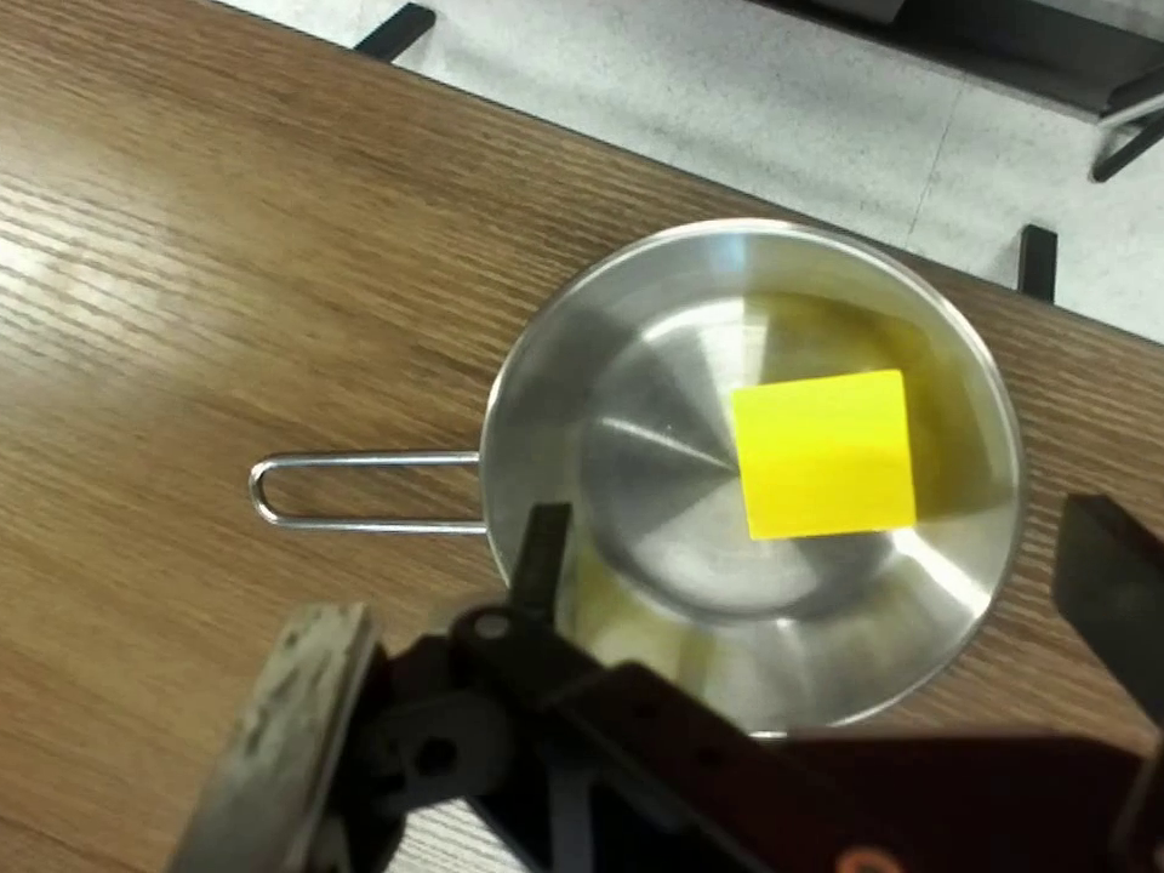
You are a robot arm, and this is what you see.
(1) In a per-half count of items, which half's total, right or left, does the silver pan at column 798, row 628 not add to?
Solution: Left
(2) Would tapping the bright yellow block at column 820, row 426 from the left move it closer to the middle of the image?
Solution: No
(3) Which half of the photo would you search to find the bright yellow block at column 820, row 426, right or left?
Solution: Right
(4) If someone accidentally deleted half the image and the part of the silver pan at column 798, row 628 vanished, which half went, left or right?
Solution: Right
